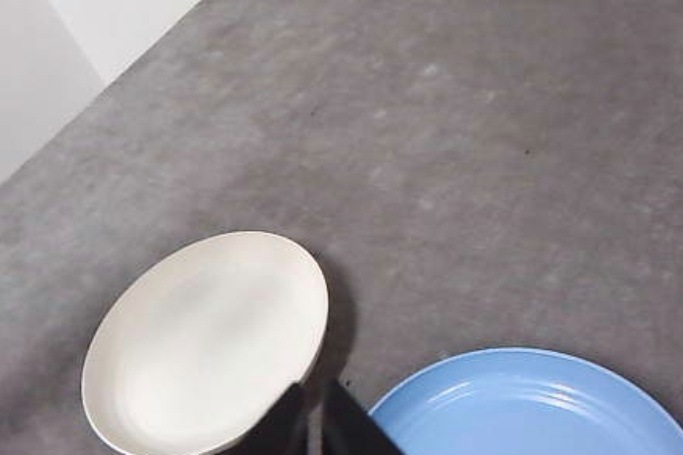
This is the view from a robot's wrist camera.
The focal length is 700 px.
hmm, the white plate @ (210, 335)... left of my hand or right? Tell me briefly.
Compared with the jaws, the white plate @ (210, 335) is off to the left.

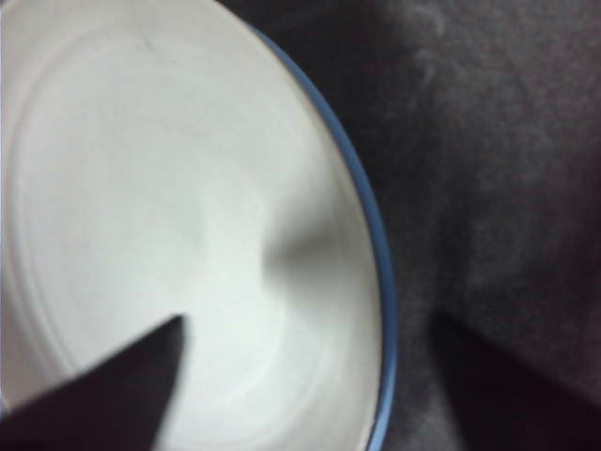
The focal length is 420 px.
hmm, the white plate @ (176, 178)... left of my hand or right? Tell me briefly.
Compared with the jaws, the white plate @ (176, 178) is off to the left.

